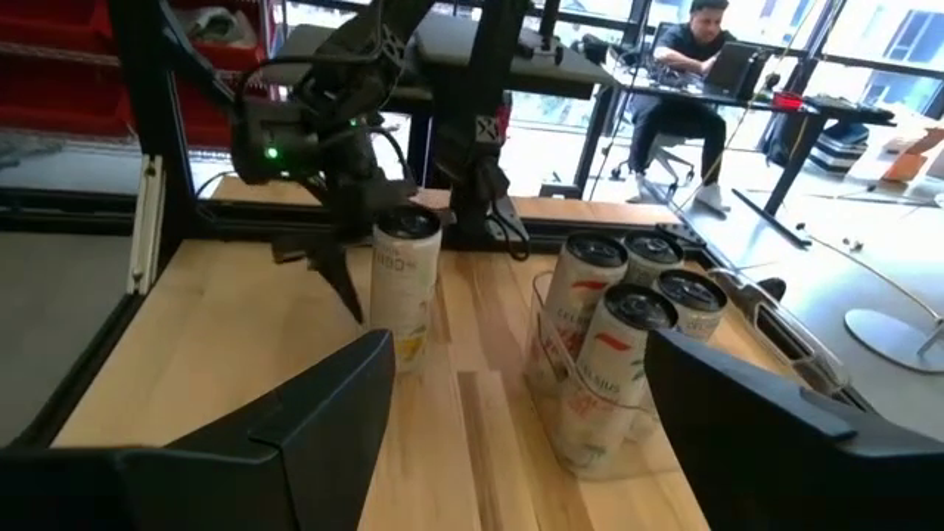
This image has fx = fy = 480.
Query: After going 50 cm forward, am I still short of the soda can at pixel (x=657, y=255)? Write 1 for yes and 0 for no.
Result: 0
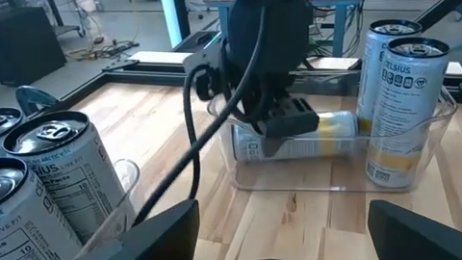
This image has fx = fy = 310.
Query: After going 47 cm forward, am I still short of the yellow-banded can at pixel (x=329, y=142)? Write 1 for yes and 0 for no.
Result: 0
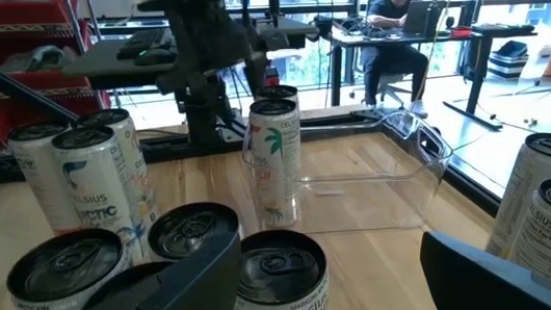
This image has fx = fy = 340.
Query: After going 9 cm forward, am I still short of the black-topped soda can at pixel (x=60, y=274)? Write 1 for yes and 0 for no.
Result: 0
